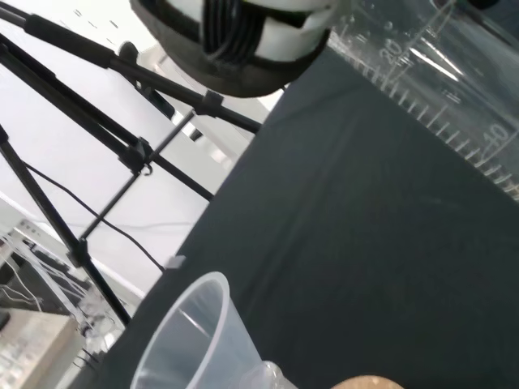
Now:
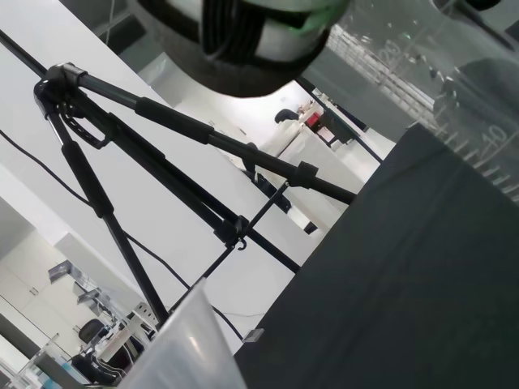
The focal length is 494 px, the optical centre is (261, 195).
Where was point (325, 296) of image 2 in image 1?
[244, 227]
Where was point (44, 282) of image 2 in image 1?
out of view
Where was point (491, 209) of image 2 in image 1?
[392, 159]
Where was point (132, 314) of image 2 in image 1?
[13, 230]
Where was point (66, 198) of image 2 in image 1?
out of view
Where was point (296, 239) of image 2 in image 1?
[185, 149]
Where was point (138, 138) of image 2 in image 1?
[26, 57]
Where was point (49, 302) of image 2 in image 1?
out of view
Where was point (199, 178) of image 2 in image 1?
[79, 86]
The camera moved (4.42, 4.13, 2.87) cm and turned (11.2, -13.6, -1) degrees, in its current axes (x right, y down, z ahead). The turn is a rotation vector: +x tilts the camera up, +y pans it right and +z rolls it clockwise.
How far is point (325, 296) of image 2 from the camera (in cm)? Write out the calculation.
In image 1: (244, 227)
Lens distortion: small
Without the rotation = (244, 227) rotated by (-11.2, 13.6, 1) degrees = (363, 329)
Parallax in x = 363 - 325 = 38 px
Pixels from centre = 363 - 261 = 102 px
Depth = (focal length * move right - pixels from centre * move ahead) / parallax = (494 * 4.42 - 102 * 2.87) / 38 = (2183.48 - 292.74) / 38 = 1890.74 / 38 = 49.8 cm
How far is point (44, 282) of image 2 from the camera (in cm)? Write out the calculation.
In image 1: out of view, so can't triangulate
Estimated depth ≈ 658.9 cm
